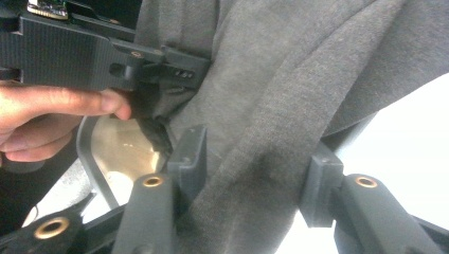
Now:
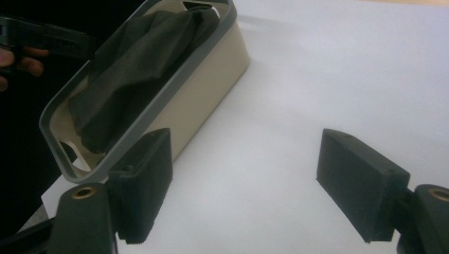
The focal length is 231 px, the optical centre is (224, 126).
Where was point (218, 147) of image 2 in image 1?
hidden
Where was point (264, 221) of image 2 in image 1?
out of view
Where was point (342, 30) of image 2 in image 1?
out of view
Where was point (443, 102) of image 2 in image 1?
out of view
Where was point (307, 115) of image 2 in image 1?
out of view
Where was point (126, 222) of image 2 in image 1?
on the gripper
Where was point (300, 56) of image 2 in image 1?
out of view
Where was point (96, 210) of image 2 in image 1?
on the gripper
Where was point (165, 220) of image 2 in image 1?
out of view
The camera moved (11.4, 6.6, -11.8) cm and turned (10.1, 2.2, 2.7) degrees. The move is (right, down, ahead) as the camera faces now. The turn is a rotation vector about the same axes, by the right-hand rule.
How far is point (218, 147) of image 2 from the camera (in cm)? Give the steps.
In image 1: hidden, so can't triangulate
Estimated depth ≈ 28.2 cm
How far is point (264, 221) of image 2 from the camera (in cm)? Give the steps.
In image 1: out of view, so can't triangulate
Estimated depth ≈ 22.0 cm
